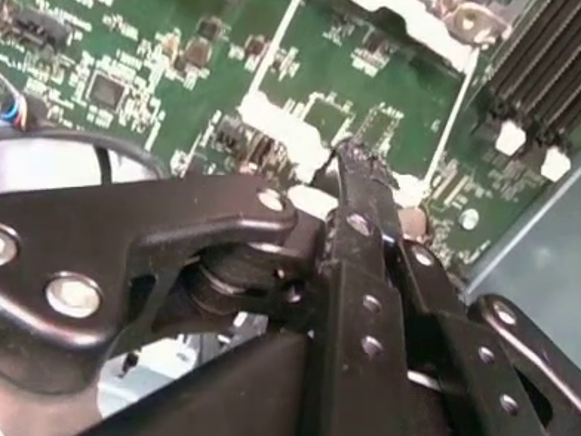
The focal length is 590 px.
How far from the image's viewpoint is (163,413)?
64 millimetres

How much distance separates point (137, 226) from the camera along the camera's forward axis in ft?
0.287

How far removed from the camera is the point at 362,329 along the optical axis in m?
0.084

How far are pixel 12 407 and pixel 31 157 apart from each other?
201 millimetres

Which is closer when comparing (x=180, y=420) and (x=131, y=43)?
(x=180, y=420)

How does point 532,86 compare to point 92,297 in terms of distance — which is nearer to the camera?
point 92,297

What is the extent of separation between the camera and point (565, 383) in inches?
4.04

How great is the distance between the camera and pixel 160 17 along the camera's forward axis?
7.82 inches

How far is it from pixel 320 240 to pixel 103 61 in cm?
13.0

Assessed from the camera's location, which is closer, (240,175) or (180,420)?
(180,420)

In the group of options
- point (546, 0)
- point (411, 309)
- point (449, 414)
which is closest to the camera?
point (449, 414)

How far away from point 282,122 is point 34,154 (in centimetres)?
12.8

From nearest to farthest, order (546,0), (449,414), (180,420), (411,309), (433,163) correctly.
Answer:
(180,420)
(449,414)
(411,309)
(546,0)
(433,163)

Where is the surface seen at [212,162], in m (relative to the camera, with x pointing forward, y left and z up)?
(0.228, 0.030, 0.021)

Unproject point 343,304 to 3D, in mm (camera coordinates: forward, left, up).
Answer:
(87, -8, -13)

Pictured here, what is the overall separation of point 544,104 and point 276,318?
0.463ft

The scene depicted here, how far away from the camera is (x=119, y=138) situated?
218mm

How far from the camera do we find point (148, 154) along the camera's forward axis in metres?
0.215

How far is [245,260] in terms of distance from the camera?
107 millimetres

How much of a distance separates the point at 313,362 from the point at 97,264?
3.1cm

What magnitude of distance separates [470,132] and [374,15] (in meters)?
0.057

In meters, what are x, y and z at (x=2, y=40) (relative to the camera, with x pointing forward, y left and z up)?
(0.206, 0.100, 0.061)

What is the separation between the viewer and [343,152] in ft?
0.520
